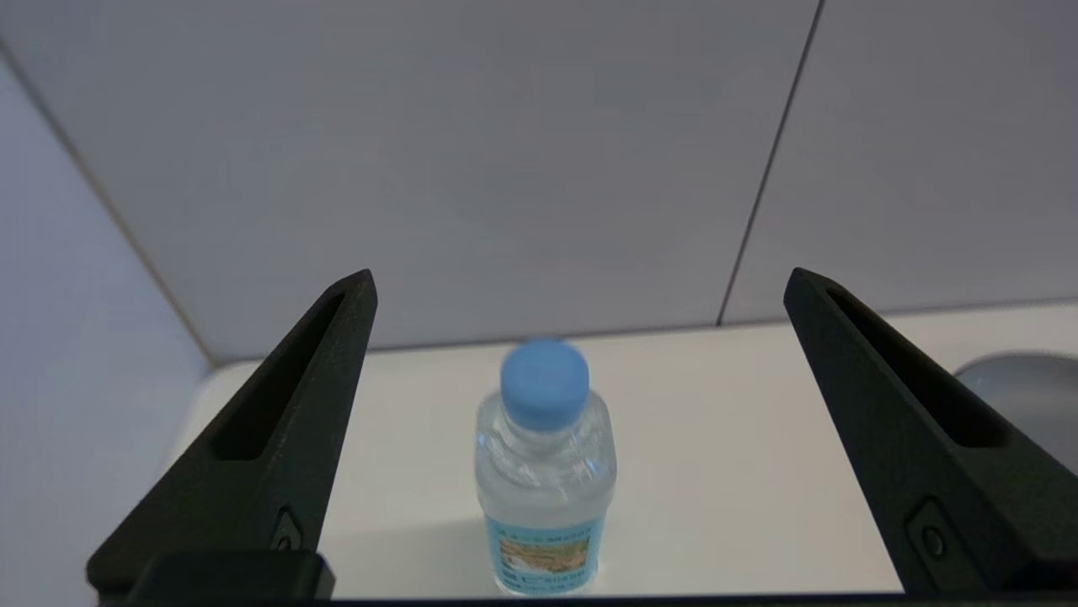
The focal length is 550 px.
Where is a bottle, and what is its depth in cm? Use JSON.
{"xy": [544, 439], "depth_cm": 20.7}
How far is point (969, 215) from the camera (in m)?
0.396
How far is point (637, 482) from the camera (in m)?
0.358
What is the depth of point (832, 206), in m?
0.376
